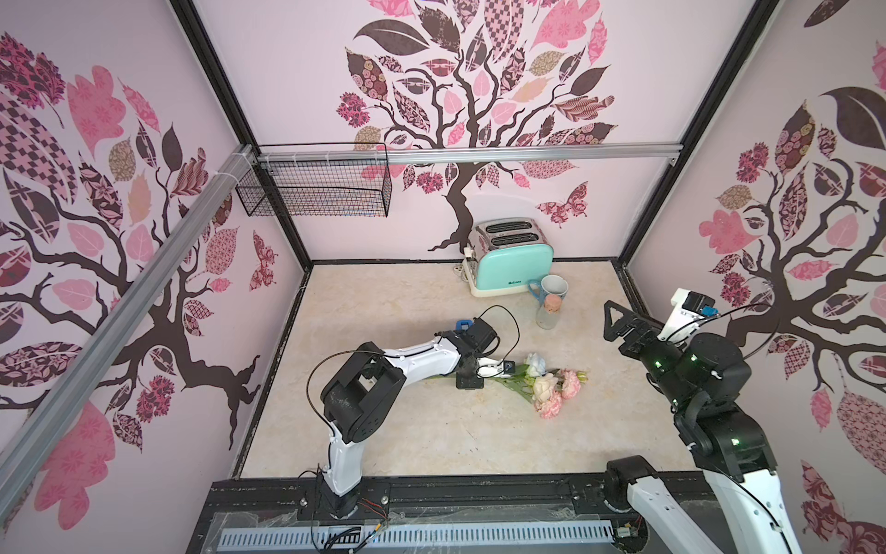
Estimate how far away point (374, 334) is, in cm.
105.6
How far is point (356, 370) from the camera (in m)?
0.520
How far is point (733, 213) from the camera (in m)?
0.800
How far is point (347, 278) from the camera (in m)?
1.192
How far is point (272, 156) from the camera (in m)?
0.920
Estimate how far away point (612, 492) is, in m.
0.671
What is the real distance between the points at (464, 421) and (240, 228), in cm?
78.3
